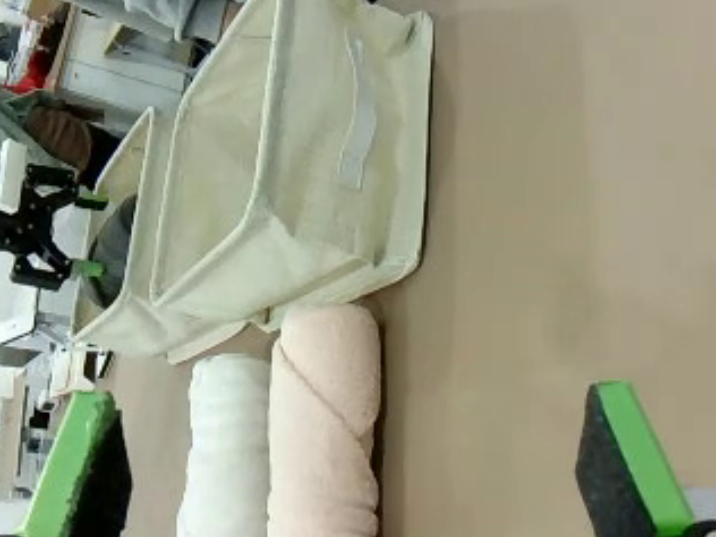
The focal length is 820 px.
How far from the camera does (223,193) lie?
801 millimetres

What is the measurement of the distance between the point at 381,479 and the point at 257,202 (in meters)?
0.21

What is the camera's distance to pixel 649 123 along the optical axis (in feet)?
1.33

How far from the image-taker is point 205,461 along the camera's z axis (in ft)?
2.22

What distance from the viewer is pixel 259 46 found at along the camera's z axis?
26.93 inches

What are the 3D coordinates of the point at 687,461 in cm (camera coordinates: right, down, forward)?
(14.8, 8.9, 34.6)

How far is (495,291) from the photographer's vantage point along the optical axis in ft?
1.63

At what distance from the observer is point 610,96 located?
0.43m

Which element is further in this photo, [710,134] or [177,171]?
[177,171]

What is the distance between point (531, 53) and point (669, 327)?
0.712 feet

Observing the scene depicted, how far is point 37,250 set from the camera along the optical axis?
86.8 cm

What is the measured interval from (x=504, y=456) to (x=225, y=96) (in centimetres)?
46.1

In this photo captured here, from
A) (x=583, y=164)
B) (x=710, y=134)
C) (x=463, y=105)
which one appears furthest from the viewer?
(x=463, y=105)

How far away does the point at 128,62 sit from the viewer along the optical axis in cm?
384.9

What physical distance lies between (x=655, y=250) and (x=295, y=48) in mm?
292

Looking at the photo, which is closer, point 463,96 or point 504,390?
point 504,390

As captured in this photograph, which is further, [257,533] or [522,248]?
[257,533]

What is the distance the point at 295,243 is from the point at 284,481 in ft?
0.53

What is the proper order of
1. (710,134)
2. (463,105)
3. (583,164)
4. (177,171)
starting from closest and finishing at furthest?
(710,134), (583,164), (463,105), (177,171)

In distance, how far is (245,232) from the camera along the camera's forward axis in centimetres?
53.5

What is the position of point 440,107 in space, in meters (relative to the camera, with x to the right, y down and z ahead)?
(0.061, -0.117, 0.592)

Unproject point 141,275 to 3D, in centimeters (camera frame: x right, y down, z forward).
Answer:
(-21.0, 0.8, 77.9)

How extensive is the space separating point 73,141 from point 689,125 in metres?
2.62
